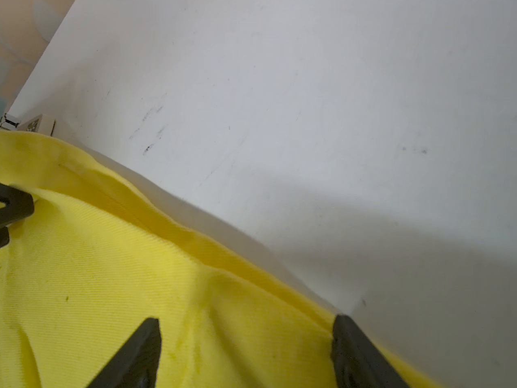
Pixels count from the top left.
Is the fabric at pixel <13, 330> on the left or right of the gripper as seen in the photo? left
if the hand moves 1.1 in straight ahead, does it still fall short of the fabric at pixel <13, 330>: yes
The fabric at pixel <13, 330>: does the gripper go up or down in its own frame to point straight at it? down
